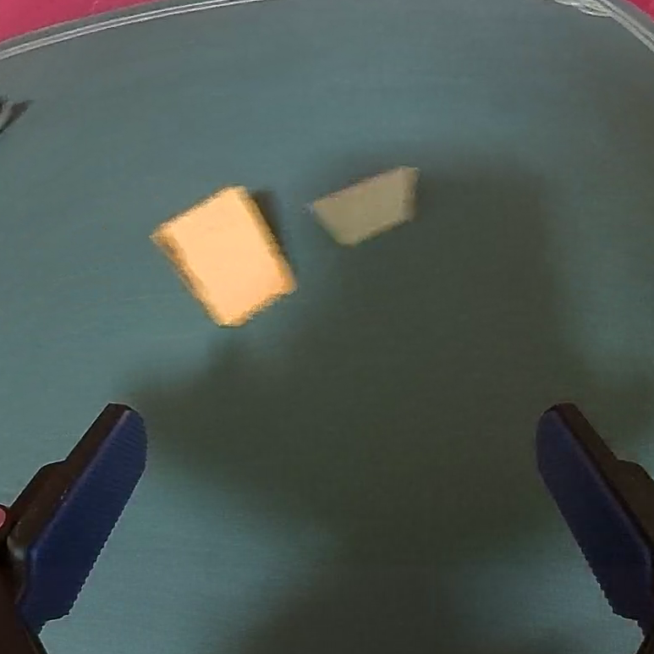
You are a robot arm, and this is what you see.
Could you tell me whether the orange block at (x=221, y=244) would fit into a gap 0.05 m wide? True or false?
Answer: true
Quick one: depth of the orange block at (x=221, y=244)?
Answer: ~0.175 m
